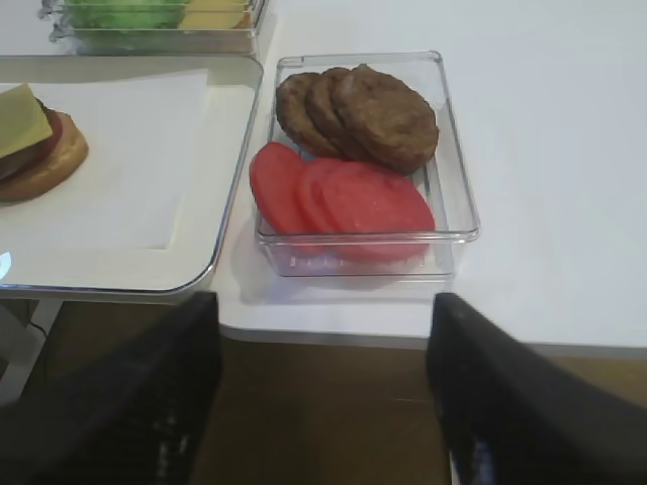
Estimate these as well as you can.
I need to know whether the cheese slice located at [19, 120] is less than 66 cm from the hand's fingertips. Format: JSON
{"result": true}
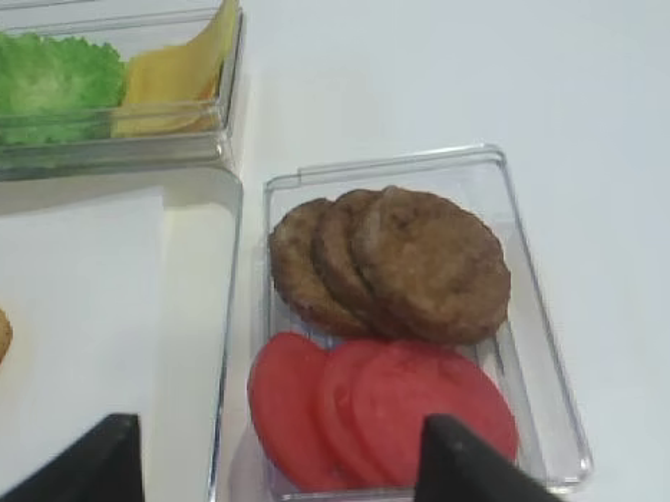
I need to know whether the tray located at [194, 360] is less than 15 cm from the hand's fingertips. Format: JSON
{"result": false}
